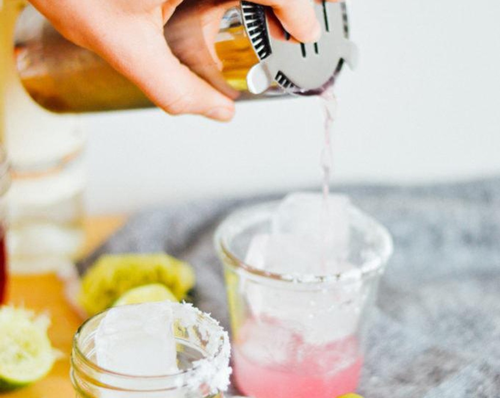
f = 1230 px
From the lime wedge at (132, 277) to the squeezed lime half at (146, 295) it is 5 centimeters.
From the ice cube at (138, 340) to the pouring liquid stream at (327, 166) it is 14 centimeters.
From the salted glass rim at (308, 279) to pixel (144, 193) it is 27 centimeters.
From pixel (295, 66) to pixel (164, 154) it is 28 centimeters.
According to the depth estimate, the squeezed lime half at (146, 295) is 62 centimeters from the camera.
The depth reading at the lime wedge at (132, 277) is 66 centimeters.
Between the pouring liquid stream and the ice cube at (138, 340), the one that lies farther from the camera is the pouring liquid stream.
